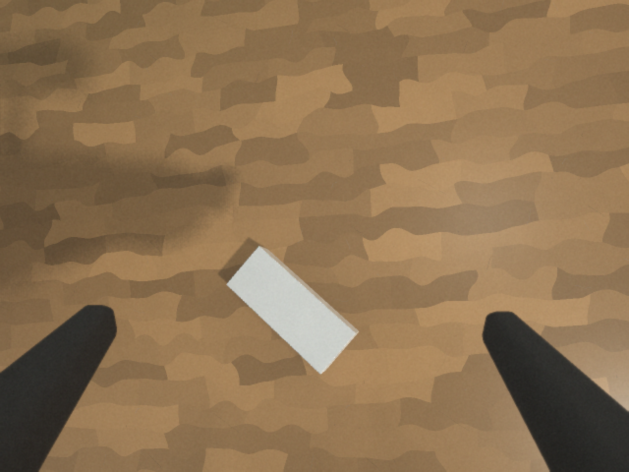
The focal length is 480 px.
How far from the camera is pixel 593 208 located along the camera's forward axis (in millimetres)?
319

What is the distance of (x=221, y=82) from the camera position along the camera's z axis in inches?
15.25

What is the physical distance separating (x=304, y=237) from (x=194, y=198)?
0.314 ft

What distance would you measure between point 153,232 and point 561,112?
31.6 centimetres

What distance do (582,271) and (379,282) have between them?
133mm

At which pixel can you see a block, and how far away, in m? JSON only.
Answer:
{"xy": [292, 309], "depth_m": 0.326}

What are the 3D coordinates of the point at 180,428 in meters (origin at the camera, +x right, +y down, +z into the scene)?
(-0.100, 0.143, 0.353)

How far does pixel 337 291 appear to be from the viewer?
345 mm

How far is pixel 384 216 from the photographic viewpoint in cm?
34.6

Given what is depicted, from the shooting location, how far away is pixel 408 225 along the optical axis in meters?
0.34

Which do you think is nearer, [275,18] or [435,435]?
[435,435]

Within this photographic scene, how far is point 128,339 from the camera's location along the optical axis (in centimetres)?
37.1

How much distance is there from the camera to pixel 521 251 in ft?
1.06

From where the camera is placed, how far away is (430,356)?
32.6 centimetres

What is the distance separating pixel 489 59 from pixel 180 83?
0.800 feet

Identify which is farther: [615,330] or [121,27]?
[121,27]

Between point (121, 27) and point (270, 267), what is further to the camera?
point (121, 27)

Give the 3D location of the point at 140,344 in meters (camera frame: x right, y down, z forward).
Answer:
(-0.135, 0.084, 0.369)
